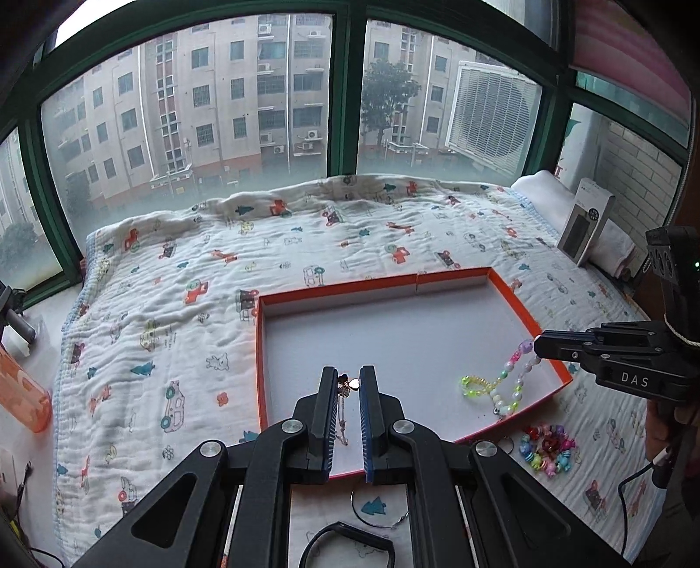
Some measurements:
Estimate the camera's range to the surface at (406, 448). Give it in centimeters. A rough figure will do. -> ~7 cm.
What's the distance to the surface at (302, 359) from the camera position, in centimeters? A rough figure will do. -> ~26 cm.
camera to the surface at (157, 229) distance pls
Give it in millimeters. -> ~362 mm.
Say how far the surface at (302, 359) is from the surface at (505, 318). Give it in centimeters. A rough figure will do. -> ~25 cm.
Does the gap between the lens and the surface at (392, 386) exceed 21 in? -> No.
